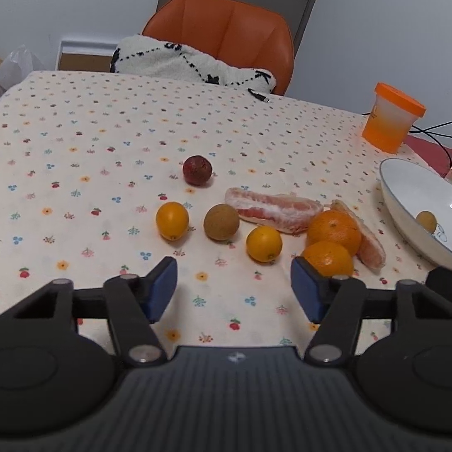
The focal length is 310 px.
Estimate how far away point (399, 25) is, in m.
1.046
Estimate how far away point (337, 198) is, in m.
0.320
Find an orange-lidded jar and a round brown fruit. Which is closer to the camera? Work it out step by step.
Orange-lidded jar: at (394, 114), depth ≈ 46.4 cm
Round brown fruit: at (221, 220), depth ≈ 21.2 cm
Comparison: 21.2 < 46.4
Closer: round brown fruit
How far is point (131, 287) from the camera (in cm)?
10.2
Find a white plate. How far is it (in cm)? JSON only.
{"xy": [412, 188], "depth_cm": 36.7}
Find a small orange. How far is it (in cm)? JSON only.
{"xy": [334, 226], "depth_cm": 21.7}
